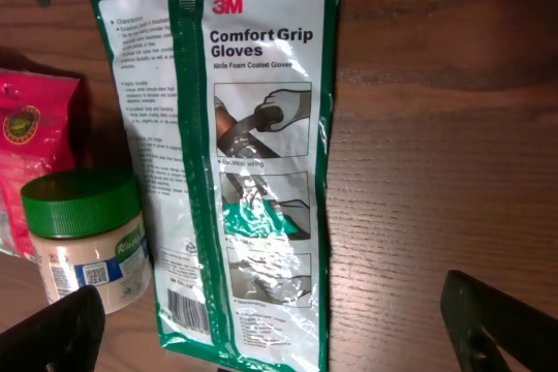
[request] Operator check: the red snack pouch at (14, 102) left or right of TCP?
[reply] Left
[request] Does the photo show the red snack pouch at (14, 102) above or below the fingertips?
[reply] Above
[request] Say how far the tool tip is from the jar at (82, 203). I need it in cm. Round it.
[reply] 14 cm
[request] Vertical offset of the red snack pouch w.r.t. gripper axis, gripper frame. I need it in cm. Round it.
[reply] Up 3 cm
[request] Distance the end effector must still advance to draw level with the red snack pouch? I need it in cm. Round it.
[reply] 16 cm
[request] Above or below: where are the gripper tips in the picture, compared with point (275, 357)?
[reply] Above
